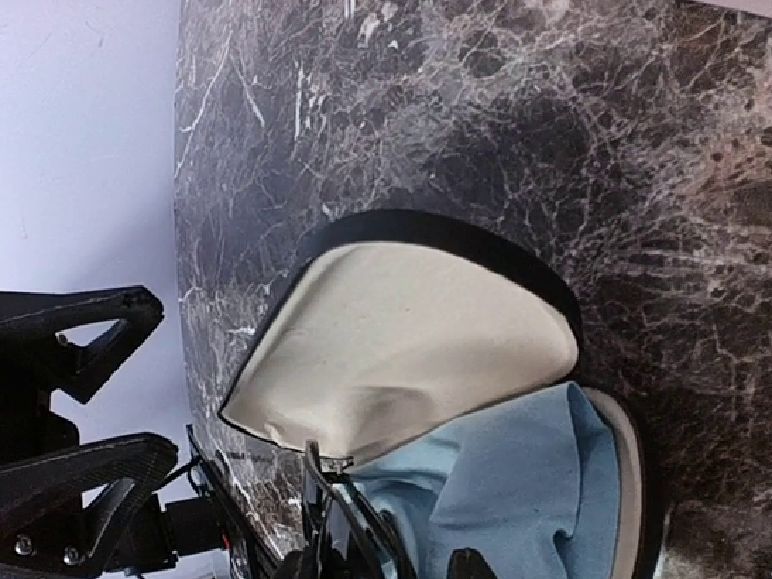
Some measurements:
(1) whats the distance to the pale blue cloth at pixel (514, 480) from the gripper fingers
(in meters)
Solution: 0.034 m
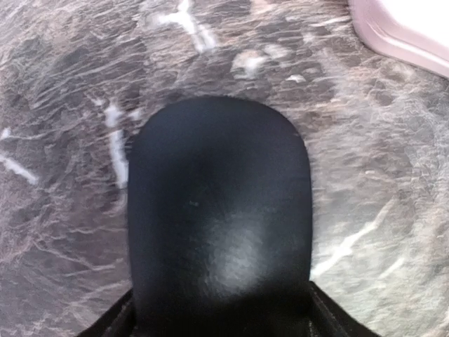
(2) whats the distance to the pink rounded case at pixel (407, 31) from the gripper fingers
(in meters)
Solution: 0.148 m
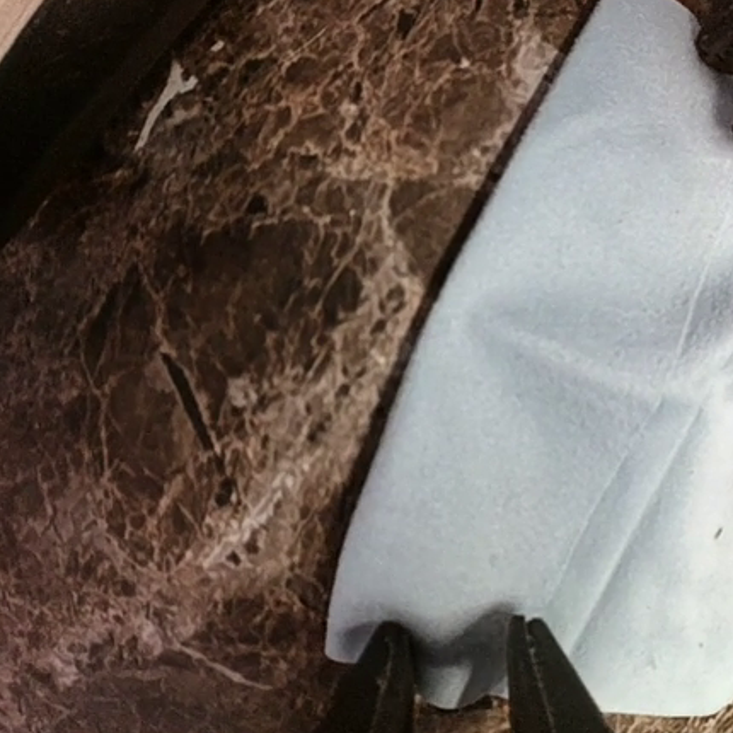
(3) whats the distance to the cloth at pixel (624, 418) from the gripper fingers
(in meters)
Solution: 0.048 m
